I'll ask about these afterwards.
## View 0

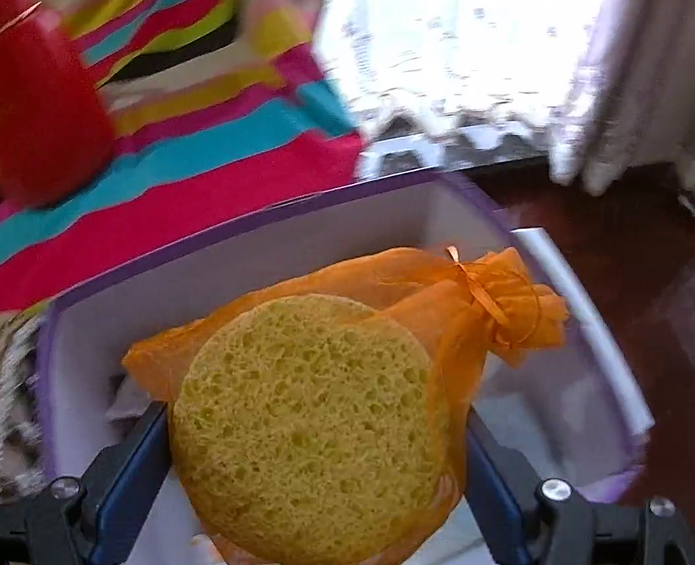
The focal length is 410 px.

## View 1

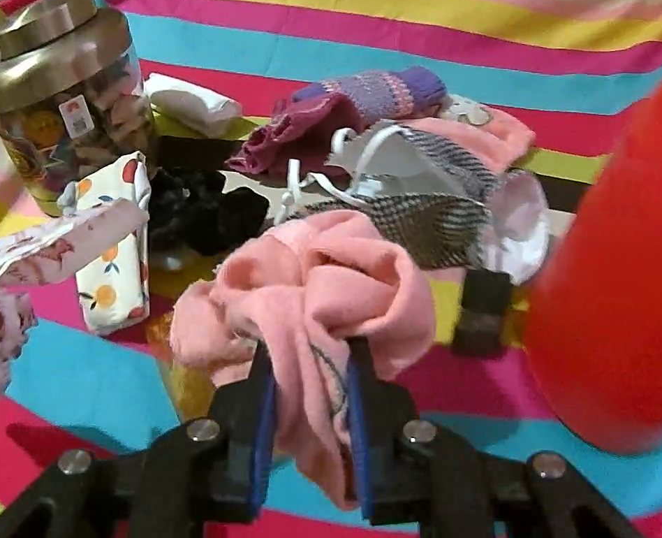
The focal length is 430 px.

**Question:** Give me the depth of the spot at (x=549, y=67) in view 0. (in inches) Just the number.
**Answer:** 36.7

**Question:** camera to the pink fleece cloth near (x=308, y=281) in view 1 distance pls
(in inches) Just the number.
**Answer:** 4.8

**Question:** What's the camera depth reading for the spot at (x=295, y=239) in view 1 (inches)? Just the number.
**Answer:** 5.5

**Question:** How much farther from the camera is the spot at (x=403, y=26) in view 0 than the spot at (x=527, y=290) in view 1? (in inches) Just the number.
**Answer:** 20.3

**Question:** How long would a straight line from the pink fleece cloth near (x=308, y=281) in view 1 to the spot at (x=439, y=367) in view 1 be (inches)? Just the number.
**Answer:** 5.3

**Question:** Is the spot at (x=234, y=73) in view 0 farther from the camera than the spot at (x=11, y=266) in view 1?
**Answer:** yes

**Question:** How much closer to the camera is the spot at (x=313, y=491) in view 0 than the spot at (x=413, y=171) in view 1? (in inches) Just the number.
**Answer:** 5.4

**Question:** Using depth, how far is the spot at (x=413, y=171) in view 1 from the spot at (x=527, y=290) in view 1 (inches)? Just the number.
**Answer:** 4.2

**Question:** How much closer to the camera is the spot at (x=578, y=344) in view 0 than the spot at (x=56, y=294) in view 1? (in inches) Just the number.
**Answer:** 2.0

